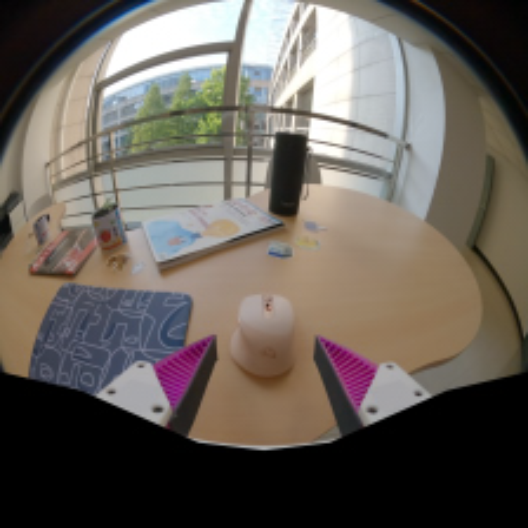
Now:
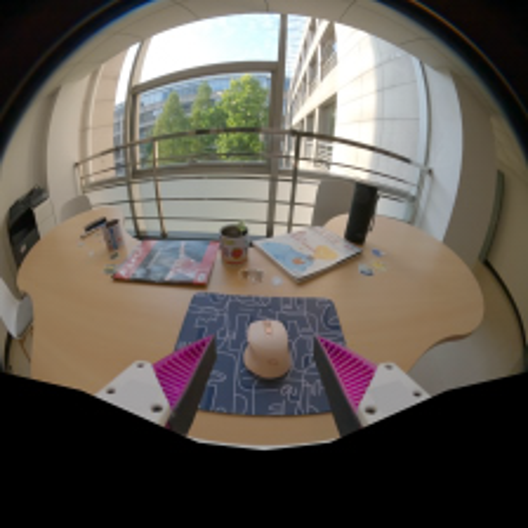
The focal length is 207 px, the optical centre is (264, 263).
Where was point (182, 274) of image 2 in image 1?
[64, 264]
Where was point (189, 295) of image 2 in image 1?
[58, 286]
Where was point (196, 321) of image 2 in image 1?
[52, 314]
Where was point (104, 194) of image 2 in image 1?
[71, 190]
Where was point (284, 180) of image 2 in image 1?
[239, 159]
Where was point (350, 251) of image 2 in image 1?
[263, 224]
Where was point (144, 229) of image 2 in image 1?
hidden
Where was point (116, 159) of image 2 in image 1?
[80, 154]
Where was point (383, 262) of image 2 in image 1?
[316, 239]
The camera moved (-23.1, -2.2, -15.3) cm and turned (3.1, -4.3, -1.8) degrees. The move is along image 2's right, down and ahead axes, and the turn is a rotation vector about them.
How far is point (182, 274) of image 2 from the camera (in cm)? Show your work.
Same point in image 1: (64, 264)
Lens distortion: too large to triangulate
Estimated depth ≈ 47.5 cm
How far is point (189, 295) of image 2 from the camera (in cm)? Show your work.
Same point in image 1: (58, 286)
Lens distortion: too large to triangulate
Estimated depth ≈ 42.7 cm
